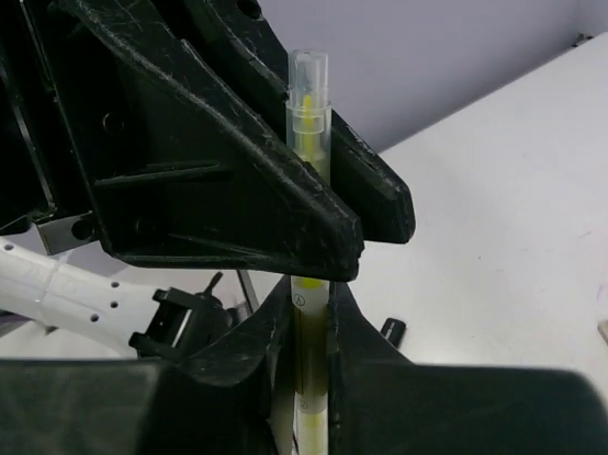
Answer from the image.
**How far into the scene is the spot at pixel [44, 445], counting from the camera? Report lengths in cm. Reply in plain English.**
The camera is separated from the spot at pixel [44, 445] by 3.2cm.

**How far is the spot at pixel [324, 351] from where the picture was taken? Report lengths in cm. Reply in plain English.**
The spot at pixel [324, 351] lies at roughly 8.3cm from the camera.

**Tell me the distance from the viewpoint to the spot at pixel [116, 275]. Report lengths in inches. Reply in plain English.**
The z-distance from the camera to the spot at pixel [116, 275] is 28.2in.

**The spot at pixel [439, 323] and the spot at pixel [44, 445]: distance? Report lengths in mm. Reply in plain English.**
The distance of the spot at pixel [439, 323] from the spot at pixel [44, 445] is about 463mm.

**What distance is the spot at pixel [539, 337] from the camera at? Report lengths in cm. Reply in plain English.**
The spot at pixel [539, 337] sits 40.6cm from the camera.

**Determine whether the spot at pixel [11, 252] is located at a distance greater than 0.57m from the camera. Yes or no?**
No

